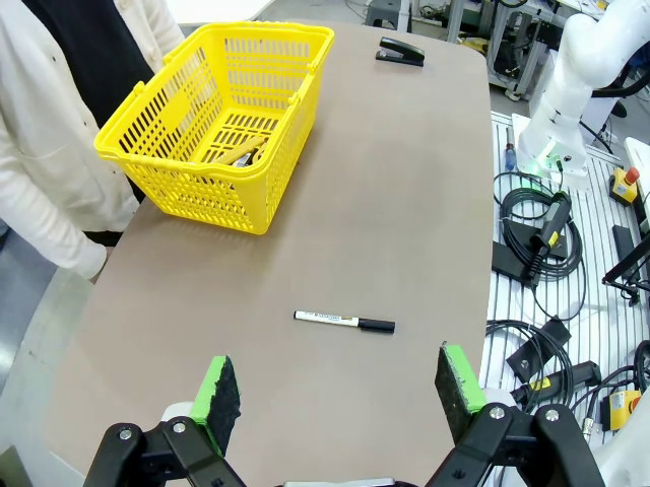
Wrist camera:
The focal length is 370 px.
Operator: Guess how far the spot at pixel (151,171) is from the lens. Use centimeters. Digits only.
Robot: 42.6
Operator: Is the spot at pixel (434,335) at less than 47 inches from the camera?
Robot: yes
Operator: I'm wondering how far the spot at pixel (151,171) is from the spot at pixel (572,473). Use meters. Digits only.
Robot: 0.482
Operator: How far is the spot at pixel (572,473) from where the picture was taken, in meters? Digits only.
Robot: 0.062
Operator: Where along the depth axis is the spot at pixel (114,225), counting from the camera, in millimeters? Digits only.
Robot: 652
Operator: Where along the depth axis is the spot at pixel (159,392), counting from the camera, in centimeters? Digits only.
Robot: 44.0
